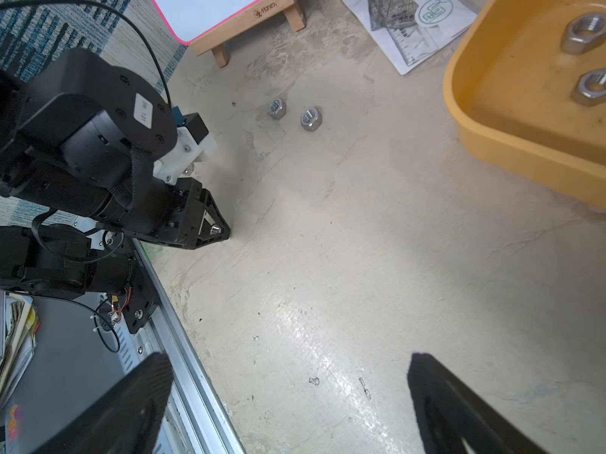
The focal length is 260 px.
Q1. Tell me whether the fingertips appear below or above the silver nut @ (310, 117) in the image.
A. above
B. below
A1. B

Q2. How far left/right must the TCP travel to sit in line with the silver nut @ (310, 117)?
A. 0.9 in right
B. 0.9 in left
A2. A

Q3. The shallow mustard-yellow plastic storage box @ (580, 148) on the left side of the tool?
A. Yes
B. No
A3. B

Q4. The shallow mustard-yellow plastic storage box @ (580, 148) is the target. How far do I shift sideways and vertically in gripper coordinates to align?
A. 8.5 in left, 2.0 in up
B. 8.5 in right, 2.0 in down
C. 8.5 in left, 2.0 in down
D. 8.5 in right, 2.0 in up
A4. D

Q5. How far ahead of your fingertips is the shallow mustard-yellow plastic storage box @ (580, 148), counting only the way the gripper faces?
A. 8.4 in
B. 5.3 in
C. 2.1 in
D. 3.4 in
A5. B

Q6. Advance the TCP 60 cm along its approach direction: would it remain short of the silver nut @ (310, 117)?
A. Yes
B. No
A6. B

